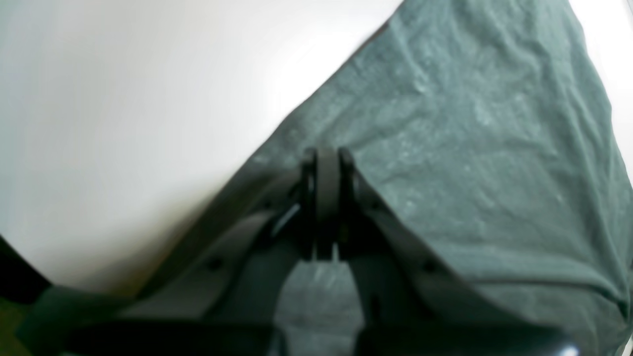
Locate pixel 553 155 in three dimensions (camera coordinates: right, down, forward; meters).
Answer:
(0.215, -0.024, 0.247)

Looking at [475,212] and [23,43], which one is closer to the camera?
[23,43]

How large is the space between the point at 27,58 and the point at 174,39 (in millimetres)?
51

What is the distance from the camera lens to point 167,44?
0.116 metres

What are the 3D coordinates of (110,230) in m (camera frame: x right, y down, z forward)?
(-0.085, 0.020, 0.107)

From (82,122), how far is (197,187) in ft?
0.158

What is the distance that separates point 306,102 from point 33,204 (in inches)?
4.73

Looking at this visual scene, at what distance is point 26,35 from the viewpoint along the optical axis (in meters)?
0.096

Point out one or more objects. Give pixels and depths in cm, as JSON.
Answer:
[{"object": "t-shirt", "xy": [470, 149], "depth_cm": 19.4}]

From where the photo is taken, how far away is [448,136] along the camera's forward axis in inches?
7.26

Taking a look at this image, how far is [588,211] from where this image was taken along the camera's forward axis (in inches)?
10.38

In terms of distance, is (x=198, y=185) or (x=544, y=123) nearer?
(x=198, y=185)

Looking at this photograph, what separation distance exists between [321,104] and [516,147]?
0.582ft

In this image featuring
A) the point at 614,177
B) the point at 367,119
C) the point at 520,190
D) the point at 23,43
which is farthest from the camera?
the point at 614,177

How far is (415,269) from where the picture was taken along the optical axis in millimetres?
62

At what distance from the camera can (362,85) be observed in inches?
6.19

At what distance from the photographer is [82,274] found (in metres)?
0.103

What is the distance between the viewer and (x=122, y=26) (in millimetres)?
109
